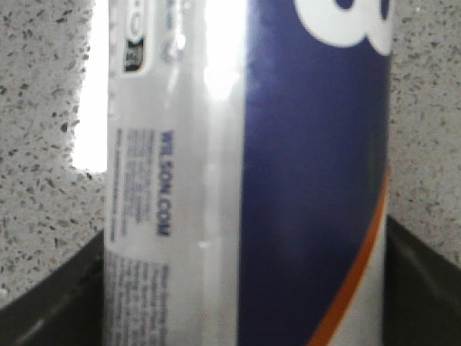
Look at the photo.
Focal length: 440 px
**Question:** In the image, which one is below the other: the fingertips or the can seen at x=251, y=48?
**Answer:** the fingertips

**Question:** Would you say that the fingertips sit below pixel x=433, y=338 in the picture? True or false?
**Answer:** false

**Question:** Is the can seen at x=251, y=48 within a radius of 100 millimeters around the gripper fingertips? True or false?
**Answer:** true

